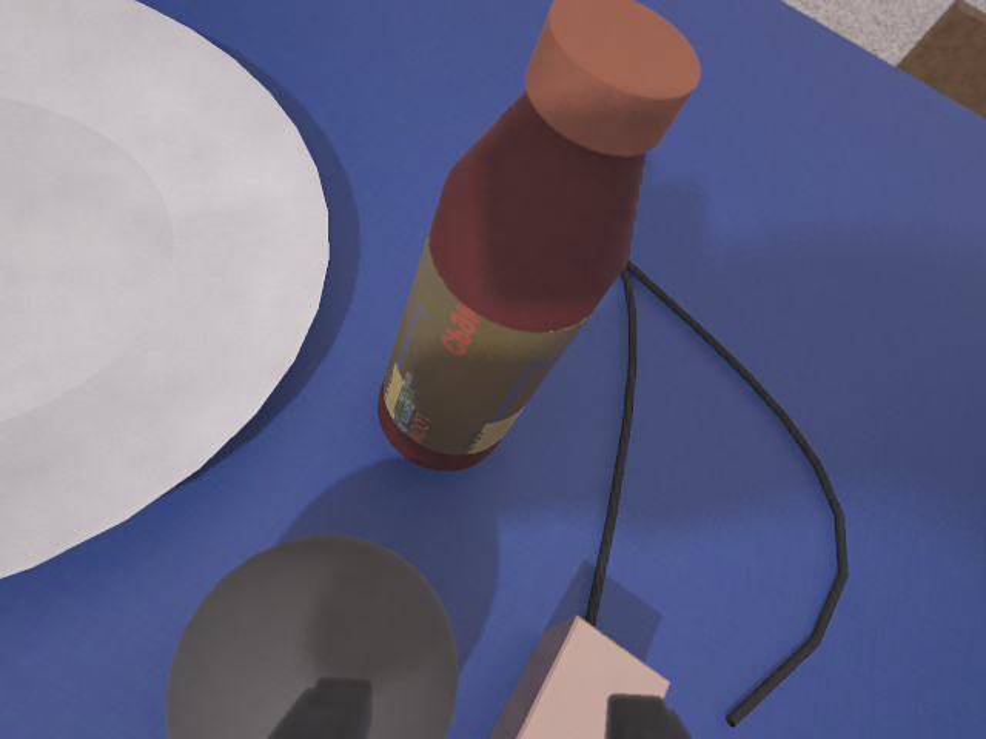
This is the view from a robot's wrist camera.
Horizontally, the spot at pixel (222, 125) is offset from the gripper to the left.
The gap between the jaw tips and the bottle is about 9 centimetres.
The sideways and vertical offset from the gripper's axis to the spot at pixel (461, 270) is 1 centimetre to the left and 6 centimetres up.
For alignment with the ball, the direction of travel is left.
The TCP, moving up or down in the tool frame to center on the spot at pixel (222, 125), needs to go 12 centimetres up.
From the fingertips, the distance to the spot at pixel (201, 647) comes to 8 centimetres.
